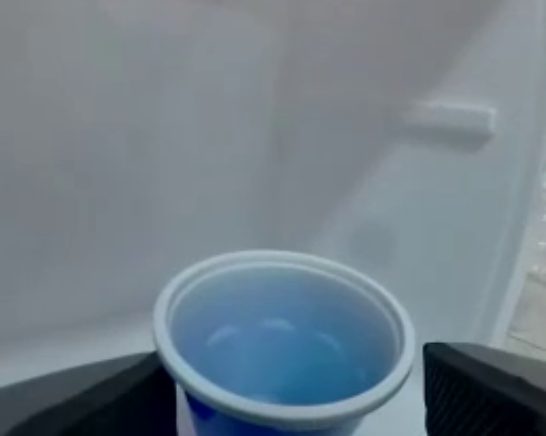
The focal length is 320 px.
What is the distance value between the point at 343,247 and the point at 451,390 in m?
0.12

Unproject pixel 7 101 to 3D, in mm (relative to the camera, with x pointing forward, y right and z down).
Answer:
(123, -126, -52)

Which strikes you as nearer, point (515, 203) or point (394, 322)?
point (394, 322)

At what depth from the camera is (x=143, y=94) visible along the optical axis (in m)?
0.16

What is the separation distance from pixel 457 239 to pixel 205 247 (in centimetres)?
15.1

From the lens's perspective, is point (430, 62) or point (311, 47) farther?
point (311, 47)

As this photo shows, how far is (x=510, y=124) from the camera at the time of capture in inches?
4.47

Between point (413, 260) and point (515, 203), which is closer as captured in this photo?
point (515, 203)

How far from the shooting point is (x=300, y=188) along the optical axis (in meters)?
0.20

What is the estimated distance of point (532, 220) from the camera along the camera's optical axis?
0.389ft

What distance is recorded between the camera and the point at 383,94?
0.498ft

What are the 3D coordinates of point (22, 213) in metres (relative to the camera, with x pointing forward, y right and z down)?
(0.143, -0.127, -0.001)

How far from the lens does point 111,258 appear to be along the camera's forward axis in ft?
0.58

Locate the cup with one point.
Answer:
(281, 388)

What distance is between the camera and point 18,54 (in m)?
0.12

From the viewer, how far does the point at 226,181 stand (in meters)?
0.20

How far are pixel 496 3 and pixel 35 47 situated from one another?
21.1 centimetres

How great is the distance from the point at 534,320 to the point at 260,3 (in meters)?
0.48
